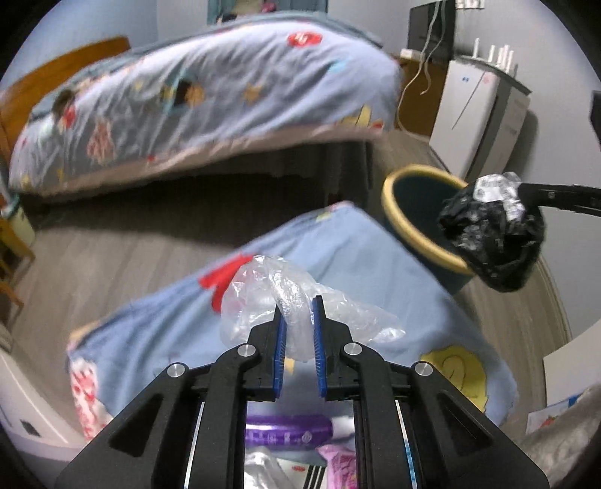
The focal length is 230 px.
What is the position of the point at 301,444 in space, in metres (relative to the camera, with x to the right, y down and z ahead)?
(0.001, 0.171, 0.148)

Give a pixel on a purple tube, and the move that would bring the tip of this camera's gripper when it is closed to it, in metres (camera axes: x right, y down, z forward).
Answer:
[285,432], offset (-0.013, 0.123, 0.022)

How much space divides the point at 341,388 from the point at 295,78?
48.0cm

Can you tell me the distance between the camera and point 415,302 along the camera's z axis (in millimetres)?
260

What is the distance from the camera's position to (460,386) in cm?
18.7

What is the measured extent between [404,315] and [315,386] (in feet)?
0.436

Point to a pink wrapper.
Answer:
(338,462)

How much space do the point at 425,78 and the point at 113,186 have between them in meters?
1.618

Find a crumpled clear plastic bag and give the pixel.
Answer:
(271, 289)

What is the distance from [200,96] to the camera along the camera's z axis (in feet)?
1.358

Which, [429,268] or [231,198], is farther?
[231,198]

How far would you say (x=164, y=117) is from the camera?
43.8 cm

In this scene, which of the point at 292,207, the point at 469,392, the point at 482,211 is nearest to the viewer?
the point at 482,211

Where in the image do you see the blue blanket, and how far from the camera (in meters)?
(375, 263), 0.295 meters

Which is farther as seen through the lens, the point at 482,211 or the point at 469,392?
the point at 469,392

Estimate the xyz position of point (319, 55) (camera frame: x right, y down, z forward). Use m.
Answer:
(0.037, -0.376, 0.335)

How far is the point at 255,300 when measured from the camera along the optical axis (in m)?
0.125

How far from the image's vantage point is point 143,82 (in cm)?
38.8

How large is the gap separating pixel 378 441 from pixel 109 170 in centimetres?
83.4

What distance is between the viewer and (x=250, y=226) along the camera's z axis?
663 mm

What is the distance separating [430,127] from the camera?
1175mm

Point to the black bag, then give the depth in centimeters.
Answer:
[495,245], 12.7 centimeters
